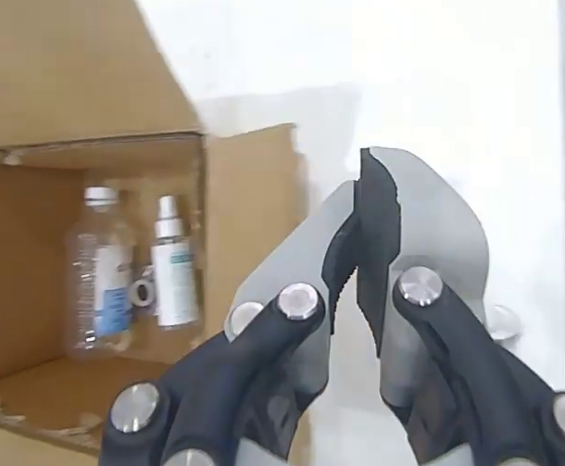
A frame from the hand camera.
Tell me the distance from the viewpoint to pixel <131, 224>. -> 21.7 inches.
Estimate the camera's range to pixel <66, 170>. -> Estimated at 21.9 inches.
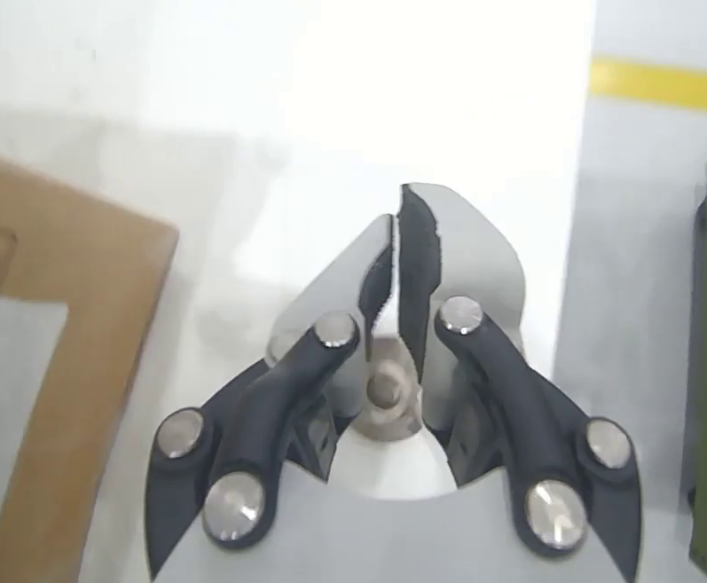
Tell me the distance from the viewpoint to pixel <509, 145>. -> 9.5 inches.
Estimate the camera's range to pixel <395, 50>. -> Estimated at 10.3 inches.
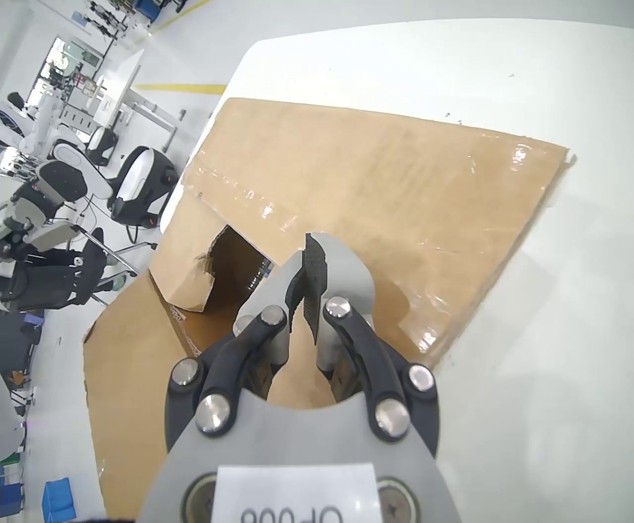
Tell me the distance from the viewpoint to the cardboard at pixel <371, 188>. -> 5.3 inches.
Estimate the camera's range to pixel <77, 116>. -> Estimated at 133.3 inches.
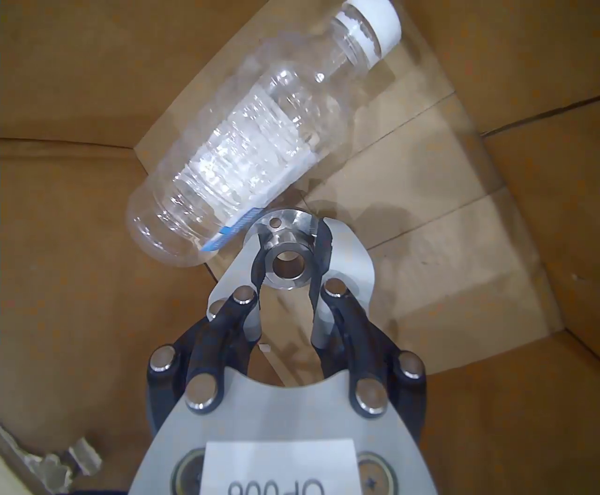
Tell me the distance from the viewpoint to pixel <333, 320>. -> 3.2 inches.
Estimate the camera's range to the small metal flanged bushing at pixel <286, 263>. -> Estimated at 5.1 inches.
